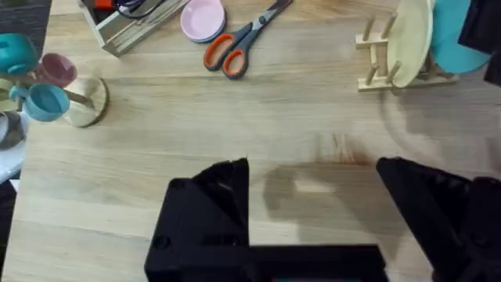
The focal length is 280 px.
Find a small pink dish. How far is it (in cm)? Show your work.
Position in the image: (202, 19)
Endpoints: (180, 21), (225, 21)
Size in pixels = 225 − 180 = 45 px
Actual size ≈ 8.0 cm
Depth = focal length × actual size ÷ size in pixels = 280 × 8.0 ÷ 45 = 49.8 cm
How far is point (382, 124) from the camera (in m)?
0.407
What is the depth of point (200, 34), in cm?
48.7
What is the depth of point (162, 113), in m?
0.494
